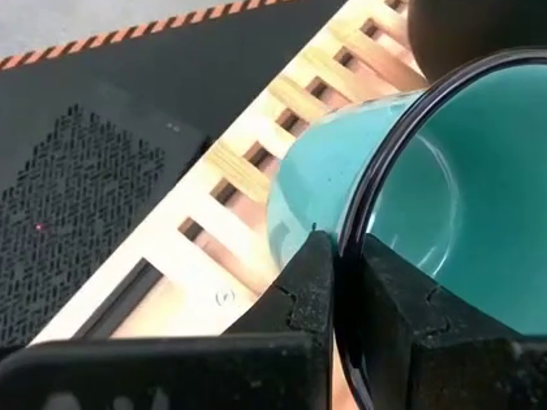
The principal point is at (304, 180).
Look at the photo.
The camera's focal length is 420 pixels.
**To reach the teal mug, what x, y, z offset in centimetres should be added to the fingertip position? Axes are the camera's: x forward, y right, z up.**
(3.1, 5.5, 2.3)

